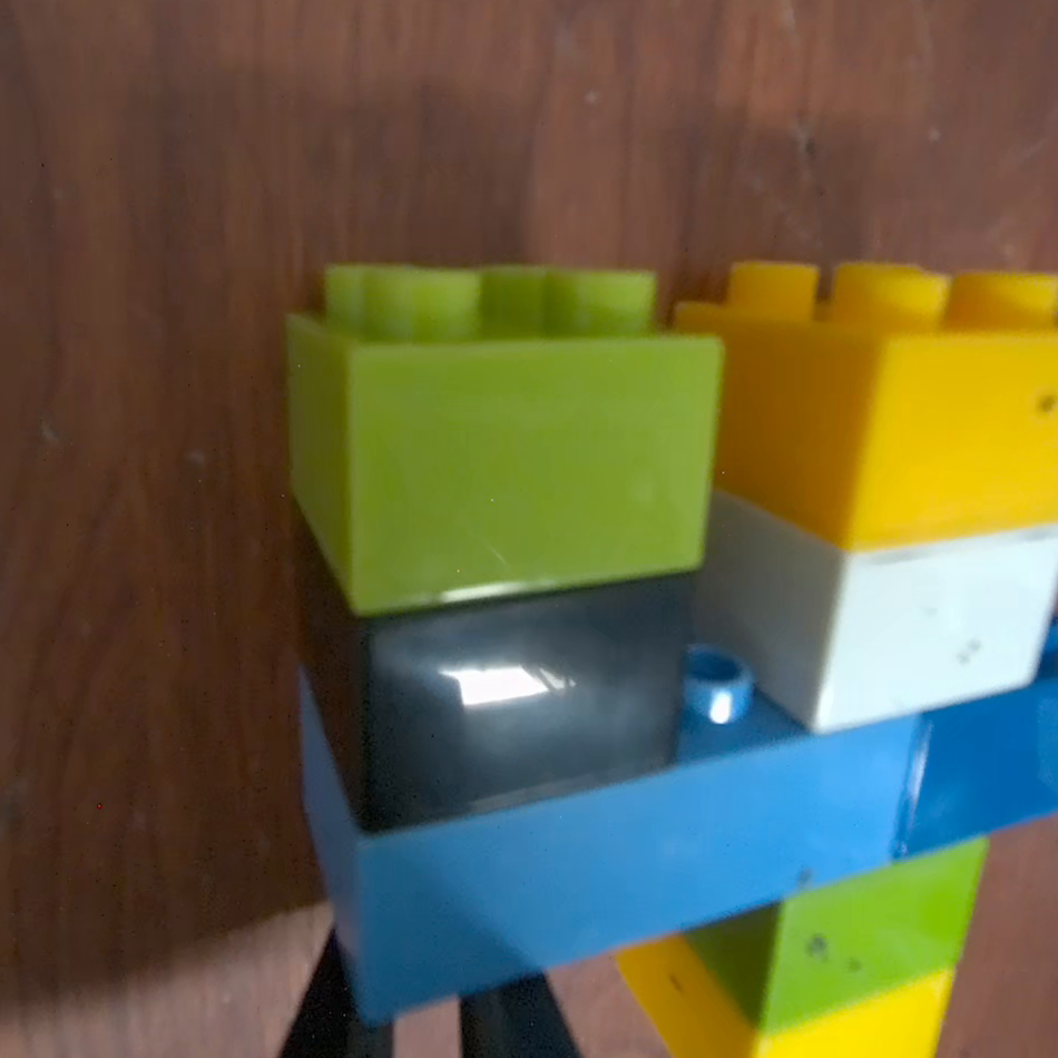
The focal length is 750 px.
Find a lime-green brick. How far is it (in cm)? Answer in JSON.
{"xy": [822, 950], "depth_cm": 8.3}
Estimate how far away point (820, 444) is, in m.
0.073
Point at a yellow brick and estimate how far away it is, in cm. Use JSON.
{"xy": [919, 403], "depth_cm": 7.0}
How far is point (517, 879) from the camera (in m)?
0.068
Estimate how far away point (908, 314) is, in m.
0.073
